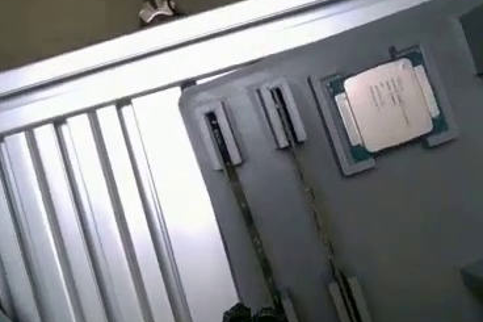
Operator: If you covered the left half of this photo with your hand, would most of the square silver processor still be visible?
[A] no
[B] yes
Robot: [B]
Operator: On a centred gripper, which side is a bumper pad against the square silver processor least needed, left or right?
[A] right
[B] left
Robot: [B]
